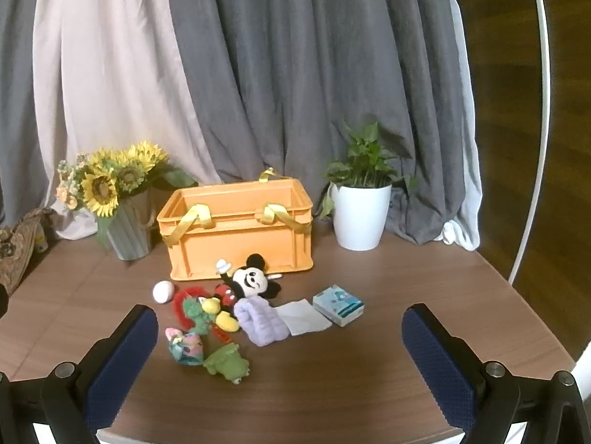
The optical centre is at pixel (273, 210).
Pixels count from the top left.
What is the 3D position of the Mickey Mouse plush relative to the camera, given as x, y, z in mm with axes x forward, y right, z up? -> 487, -49, -103
Hey, could you tell me where the white potted plant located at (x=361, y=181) sits relative to the gripper camera? Give me x, y, z in mm, with the axes defined as x forward, y right, z up. -> 606, 174, 76
